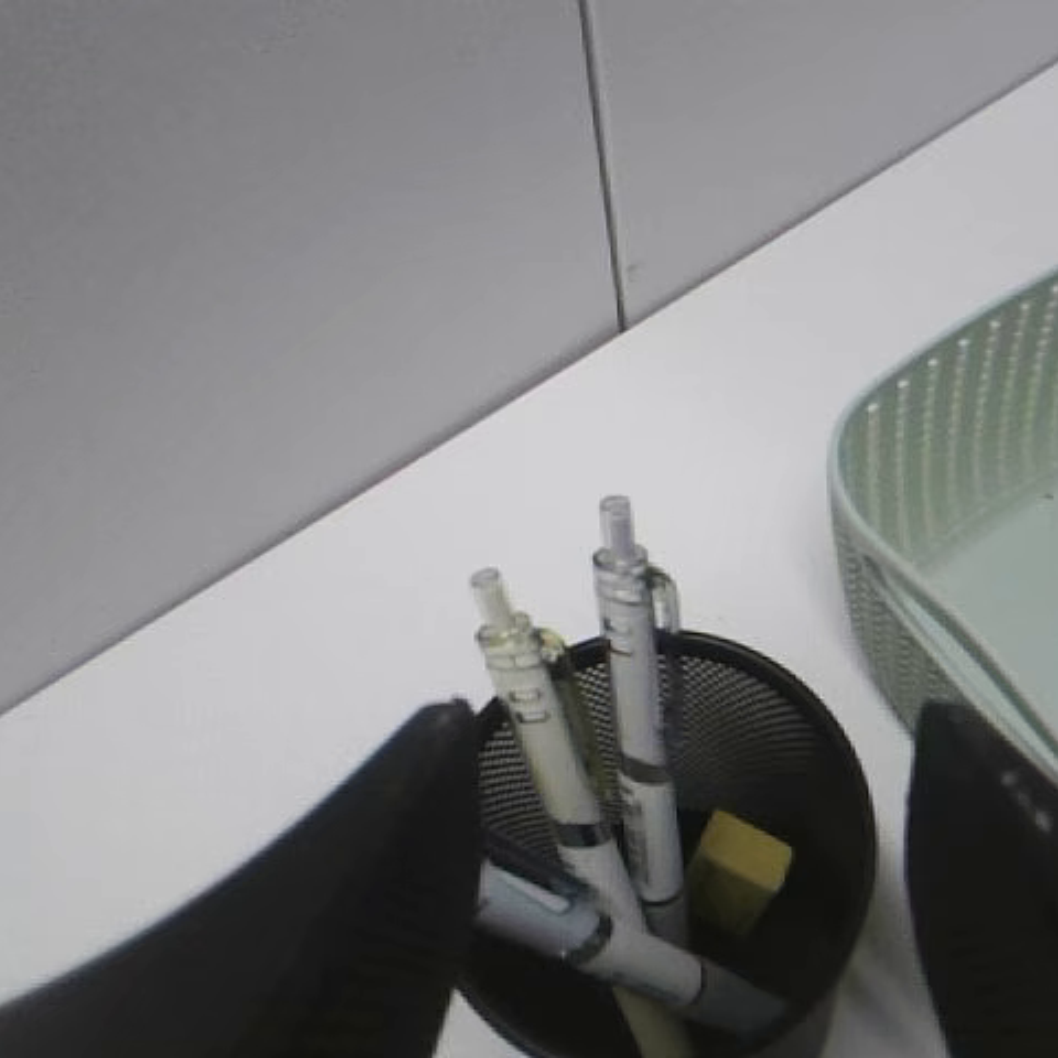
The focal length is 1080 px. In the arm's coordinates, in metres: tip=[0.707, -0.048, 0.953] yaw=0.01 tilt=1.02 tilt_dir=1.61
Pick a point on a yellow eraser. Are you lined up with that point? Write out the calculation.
Yellow eraser: pixel (739, 862)
Where the gripper would land if lowered vertically: (717, 1042)
Gap right in the picture ≈ 0.005 m
Gap up in the picture ≈ 0.029 m
Picture right, in the arm's axes = (cos(yaw), sin(yaw)) = (cos(0.01), sin(0.01)) = (1.000, 0.010)
Picture up, in the arm's axes = (-sin(yaw), cos(yaw)) = (-0.010, 1.000)
Move = gap right · picture right + gap up · picture up = 0.005 · (1.000, 0.010) + 0.029 · (-0.010, 1.000) = (0.005, 0.029) m
New position = tip + move = (0.707, -0.048) + (0.005, 0.029) = (0.712, -0.019) m
Distance to move = √(0.005² + 0.029²) = 0.029 m
Lined up (within 0.02 m)? 0.029 ≥ 0.02, so no
